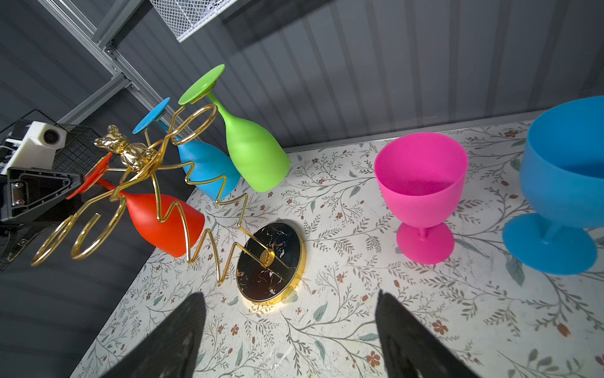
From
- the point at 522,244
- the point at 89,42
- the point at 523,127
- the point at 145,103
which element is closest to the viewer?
the point at 522,244

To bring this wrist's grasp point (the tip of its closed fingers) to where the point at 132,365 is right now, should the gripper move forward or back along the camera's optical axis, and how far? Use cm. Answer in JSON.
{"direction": "back", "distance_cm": 3.6}

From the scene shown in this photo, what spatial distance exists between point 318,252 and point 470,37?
41.7 cm

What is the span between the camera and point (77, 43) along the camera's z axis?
597mm

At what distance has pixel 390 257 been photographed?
335 millimetres

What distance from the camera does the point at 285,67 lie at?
0.487m

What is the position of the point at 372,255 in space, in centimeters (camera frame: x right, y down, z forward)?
(13.5, 11.1, 35.0)

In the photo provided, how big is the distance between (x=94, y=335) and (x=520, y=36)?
1.145 meters

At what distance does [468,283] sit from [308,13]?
18.60 inches

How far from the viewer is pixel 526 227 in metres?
0.273

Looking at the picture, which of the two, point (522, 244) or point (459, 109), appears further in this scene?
point (459, 109)

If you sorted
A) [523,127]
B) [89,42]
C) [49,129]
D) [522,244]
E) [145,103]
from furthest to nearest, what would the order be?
1. [145,103]
2. [89,42]
3. [523,127]
4. [49,129]
5. [522,244]

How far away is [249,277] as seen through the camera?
0.420 metres

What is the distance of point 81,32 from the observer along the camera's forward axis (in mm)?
590

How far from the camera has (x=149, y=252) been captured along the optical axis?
73.7 cm

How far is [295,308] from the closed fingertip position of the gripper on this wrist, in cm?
30.4

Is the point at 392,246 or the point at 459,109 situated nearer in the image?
the point at 392,246

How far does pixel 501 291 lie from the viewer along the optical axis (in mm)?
253

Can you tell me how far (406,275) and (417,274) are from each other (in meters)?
0.015

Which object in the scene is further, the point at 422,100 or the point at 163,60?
the point at 163,60

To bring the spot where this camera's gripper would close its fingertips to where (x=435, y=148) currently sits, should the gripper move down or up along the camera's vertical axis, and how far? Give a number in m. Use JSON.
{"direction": "up", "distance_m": 0.088}

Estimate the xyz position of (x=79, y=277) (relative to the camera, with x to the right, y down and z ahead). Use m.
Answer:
(-0.592, 0.245, 0.594)

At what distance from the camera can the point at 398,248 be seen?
13.28 inches

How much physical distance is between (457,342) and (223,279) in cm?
38.5

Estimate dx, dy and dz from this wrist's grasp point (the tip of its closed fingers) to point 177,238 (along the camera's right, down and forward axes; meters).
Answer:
(-0.168, 0.026, 0.223)

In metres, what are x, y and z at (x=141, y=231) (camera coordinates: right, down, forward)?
(-0.212, 0.064, 0.302)

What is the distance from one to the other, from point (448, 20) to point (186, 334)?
477 millimetres
